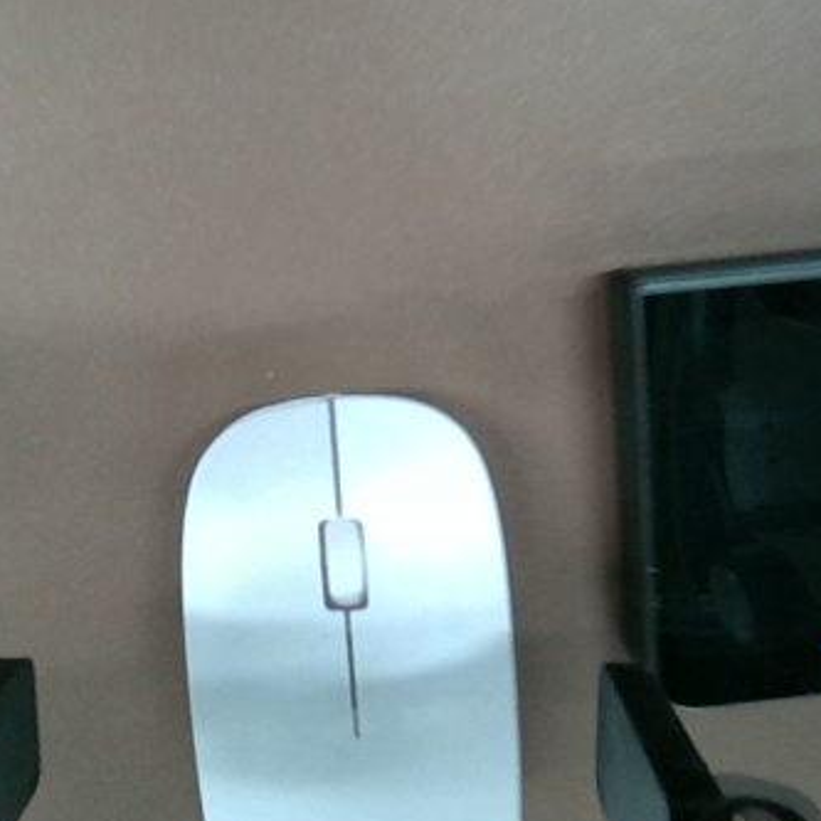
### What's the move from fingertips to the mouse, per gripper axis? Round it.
right 1 centimetre, then up 1 centimetre, then back 0 centimetres

